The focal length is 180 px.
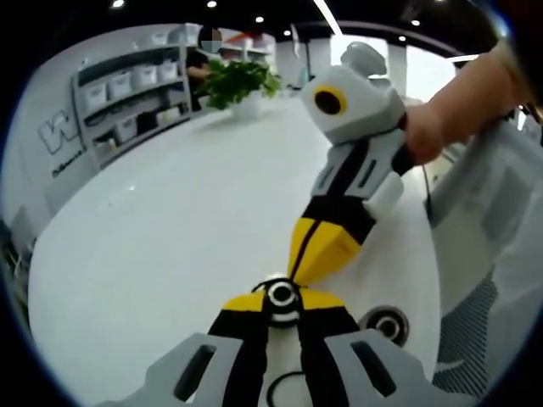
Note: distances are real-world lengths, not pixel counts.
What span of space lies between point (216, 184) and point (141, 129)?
2197 mm

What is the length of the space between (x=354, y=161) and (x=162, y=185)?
35.5cm

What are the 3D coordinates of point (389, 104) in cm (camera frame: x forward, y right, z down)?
(9.4, 7.8, -7.3)

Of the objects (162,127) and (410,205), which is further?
(162,127)

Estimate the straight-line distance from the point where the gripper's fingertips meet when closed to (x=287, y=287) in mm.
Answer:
10

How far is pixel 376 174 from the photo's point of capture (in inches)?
4.08

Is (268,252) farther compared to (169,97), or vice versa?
(169,97)

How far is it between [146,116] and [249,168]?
7.339 feet

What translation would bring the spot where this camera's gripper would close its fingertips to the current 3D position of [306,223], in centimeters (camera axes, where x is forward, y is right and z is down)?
(1.8, 1.8, -4.7)

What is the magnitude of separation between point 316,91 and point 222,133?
53.6cm

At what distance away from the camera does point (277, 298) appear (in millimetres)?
120

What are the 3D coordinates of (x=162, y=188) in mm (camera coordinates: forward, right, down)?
(308, -233, -39)

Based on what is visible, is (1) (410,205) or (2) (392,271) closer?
(2) (392,271)

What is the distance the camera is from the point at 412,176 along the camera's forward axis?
0.27 m

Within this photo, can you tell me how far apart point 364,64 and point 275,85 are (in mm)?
698

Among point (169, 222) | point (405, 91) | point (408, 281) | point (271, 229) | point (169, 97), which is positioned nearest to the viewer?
point (408, 281)

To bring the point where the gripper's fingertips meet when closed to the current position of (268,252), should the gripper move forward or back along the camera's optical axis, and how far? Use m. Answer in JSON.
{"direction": "forward", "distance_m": 0.062}

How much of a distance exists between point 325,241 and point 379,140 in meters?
0.09

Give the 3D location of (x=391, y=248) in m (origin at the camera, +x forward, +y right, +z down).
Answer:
(0.164, 0.122, 0.043)

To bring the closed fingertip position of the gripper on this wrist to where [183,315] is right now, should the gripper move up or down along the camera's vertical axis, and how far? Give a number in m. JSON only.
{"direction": "down", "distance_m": 0.038}

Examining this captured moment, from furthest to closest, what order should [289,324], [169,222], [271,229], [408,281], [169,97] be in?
[169,97] > [169,222] > [271,229] > [408,281] > [289,324]

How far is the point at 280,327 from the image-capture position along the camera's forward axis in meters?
0.11

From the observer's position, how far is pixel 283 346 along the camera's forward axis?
105mm

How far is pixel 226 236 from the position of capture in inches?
7.83

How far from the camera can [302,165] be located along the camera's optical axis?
0.32m

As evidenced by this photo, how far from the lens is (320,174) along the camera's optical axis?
164 millimetres

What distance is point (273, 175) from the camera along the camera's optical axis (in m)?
0.30
